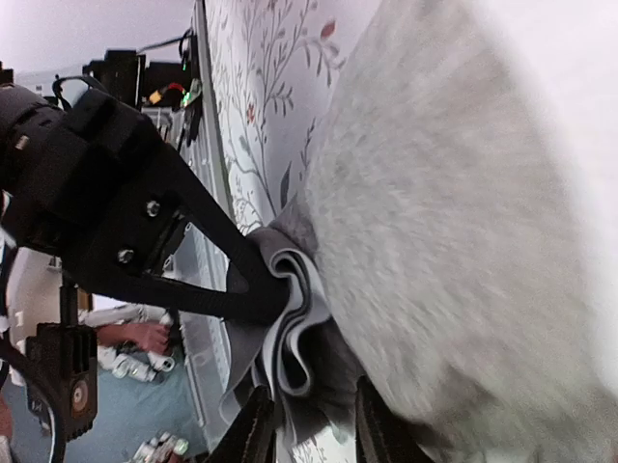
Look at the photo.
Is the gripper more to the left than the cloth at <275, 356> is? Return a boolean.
False
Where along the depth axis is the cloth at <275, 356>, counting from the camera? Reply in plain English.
Roughly 114mm from the viewpoint.
